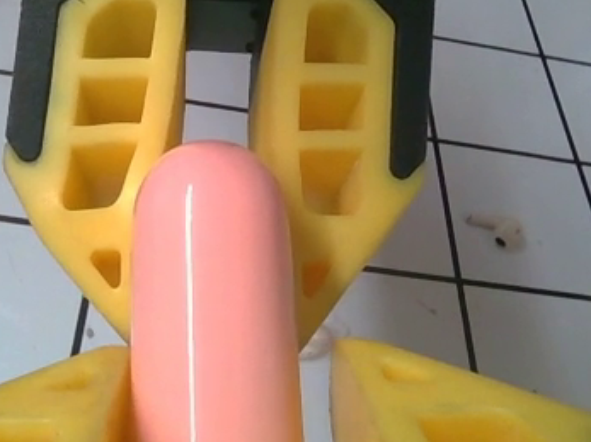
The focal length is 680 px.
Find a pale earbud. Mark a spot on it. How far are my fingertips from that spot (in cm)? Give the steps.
Where the fingertips would meet: at (234, 377), depth ≈ 9.3 cm
Pale earbud: at (503, 226), depth ≈ 39.6 cm
Forward = object depth - fingertip depth = 39.6 - 9.3 = 30.3 cm
Right of the fingertips ≈ 16.6 cm
Down from the fingertips ≈ 2.3 cm
Total distance = √(forward² + right² + down²) = √(30.3² + 16.6² + 2.3²) = 34.6 cm
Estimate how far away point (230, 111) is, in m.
0.42
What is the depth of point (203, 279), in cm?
8.1
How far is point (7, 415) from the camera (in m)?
0.07
